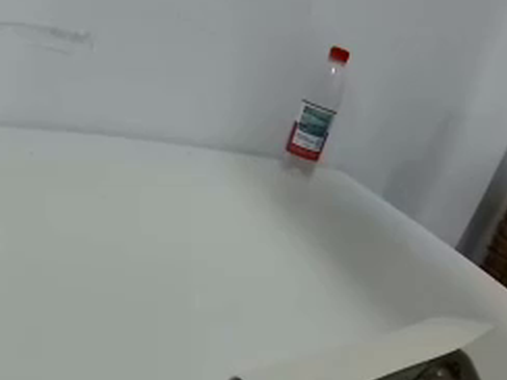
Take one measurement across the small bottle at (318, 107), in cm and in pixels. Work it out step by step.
Actual size ≈ 20.5 cm
Endpoints: (299, 159), (340, 48)
Size in the image = √((340 − 299)² + (159 − 48)²) = 118 px
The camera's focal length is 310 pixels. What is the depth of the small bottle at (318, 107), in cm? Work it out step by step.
Distance = focal length × actual size / size in the image = 310 × 20.5 / 118 = 53.9 cm
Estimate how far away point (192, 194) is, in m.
0.373
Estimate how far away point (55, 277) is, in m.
0.190
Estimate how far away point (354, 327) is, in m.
0.251
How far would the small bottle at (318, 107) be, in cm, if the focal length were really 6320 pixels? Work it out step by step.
Distance = focal length × actual size / size in the image = 6320 × 20.5 / 118 = 1098.0 cm
